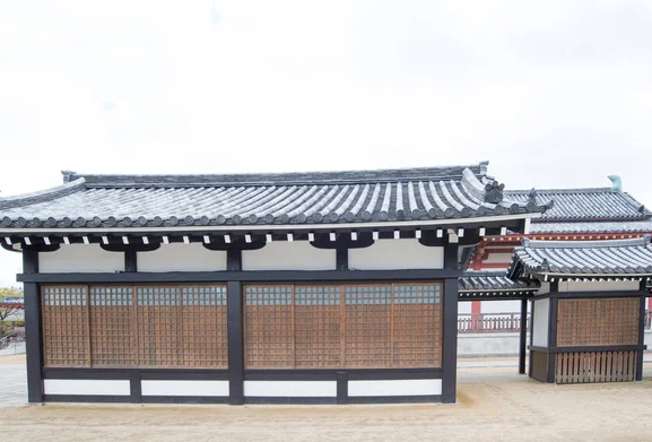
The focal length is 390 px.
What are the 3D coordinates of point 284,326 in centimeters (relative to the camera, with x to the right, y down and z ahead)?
(-89, 225, 830)

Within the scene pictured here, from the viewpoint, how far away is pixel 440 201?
8371 millimetres

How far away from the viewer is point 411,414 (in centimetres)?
759

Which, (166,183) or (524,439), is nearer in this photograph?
(524,439)

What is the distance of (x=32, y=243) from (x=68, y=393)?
3430 millimetres

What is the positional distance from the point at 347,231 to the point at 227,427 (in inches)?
166

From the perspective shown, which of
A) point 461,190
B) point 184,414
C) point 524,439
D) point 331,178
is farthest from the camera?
point 331,178

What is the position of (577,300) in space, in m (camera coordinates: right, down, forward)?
(6.79, 2.13, 10.56)

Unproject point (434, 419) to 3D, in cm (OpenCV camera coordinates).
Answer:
(204, 374, 731)

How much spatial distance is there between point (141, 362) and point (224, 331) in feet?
6.40

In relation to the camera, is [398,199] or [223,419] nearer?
[223,419]

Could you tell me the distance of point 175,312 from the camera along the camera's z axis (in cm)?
840

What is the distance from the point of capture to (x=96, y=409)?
8101 mm

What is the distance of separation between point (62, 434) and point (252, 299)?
4072 mm

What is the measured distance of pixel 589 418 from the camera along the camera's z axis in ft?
24.7

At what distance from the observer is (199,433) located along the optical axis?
22.3ft

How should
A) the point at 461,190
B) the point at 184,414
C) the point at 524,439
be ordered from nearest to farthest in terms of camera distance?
1. the point at 524,439
2. the point at 184,414
3. the point at 461,190

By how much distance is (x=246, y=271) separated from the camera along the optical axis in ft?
27.0

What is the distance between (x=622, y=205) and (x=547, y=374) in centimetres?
1870

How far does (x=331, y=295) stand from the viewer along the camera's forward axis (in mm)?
8282

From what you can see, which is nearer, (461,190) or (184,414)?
(184,414)

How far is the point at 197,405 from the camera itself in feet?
27.1

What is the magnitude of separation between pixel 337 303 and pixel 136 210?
190 inches
